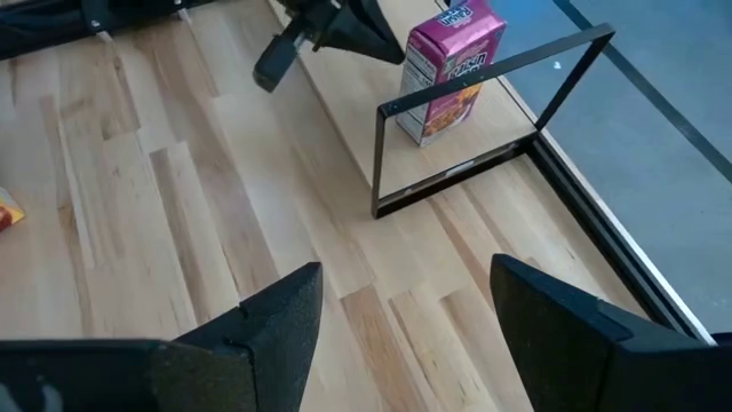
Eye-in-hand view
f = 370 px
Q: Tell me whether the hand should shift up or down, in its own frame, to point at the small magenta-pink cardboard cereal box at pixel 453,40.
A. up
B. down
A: A
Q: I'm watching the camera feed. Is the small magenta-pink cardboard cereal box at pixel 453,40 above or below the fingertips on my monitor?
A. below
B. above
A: B
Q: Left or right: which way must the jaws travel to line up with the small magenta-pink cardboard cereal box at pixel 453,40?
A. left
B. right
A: B
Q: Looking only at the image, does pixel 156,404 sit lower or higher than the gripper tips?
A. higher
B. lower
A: B
